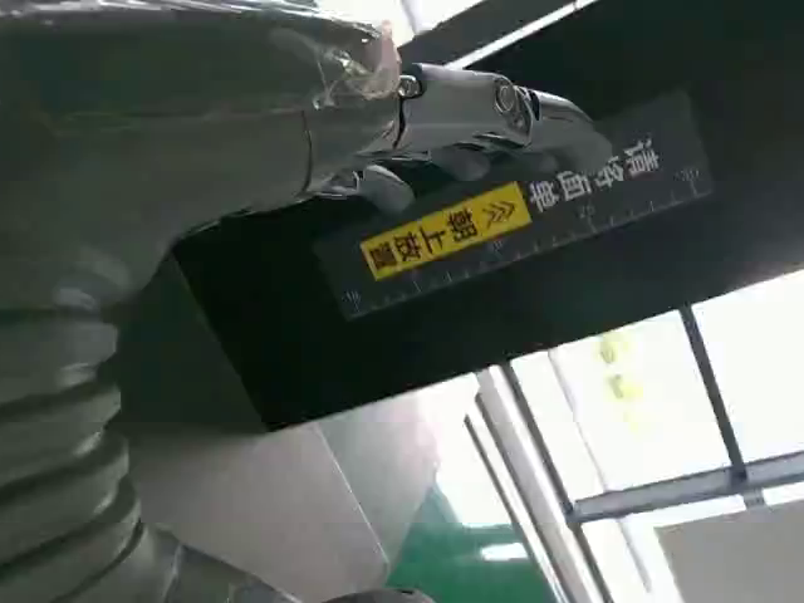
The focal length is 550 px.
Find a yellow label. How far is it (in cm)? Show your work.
Position in the image: (489, 214)
Edges: (367, 261), (524, 201)
Apparent size = √((524 − 367)² + (261 − 201)²) = 168 px
Actual size ≈ 9.6 cm
Depth = focal length × actual size ÷ apparent size = 550 × 9.6 ÷ 168 = 31.4 cm
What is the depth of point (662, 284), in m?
0.277
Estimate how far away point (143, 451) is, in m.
0.286
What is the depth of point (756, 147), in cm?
24.8
